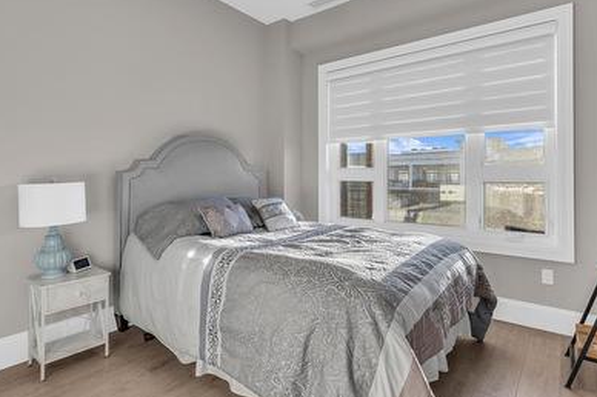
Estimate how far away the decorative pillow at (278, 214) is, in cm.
313.7
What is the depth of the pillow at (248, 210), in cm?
318.9
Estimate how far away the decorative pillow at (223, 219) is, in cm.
271.1
